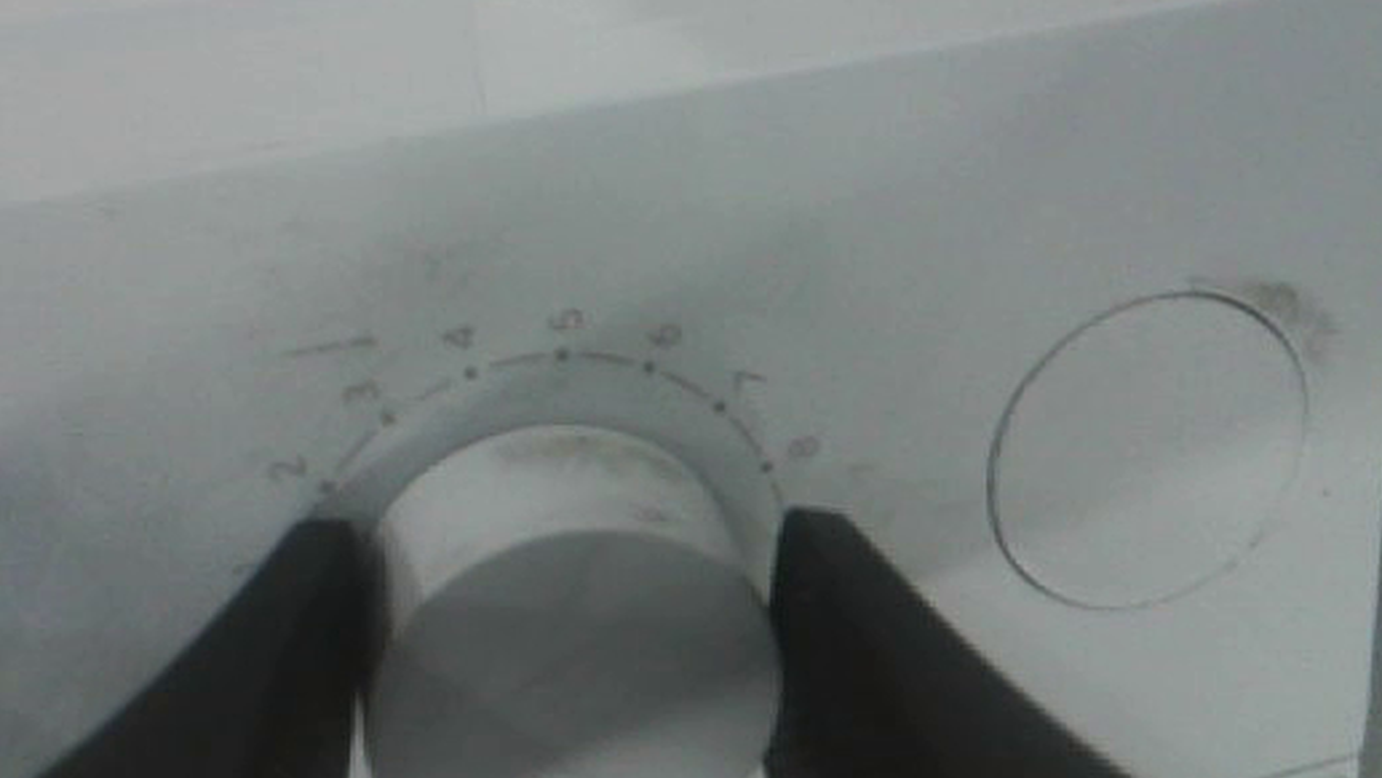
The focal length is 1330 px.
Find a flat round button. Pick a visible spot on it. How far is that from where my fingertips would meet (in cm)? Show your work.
Where the fingertips would meet: pixel (556, 624), depth ~ 12.0 cm
Flat round button: pixel (1142, 447), depth ~ 13.6 cm
Forward = object depth - fingertip depth = 13.6 - 12.0 = 1.6 cm
Right of the fingertips ~ 5.9 cm
Down from the fingertips ~ -1.4 cm
Straight-line distance = sqrt(forward**2 + right**2 + down**2) = sqrt(1.6**2 + 5.9**2 + (-1.4)**2) = 6.3 cm
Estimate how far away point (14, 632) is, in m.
0.119
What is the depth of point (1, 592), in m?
0.117
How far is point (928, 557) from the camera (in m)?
0.135
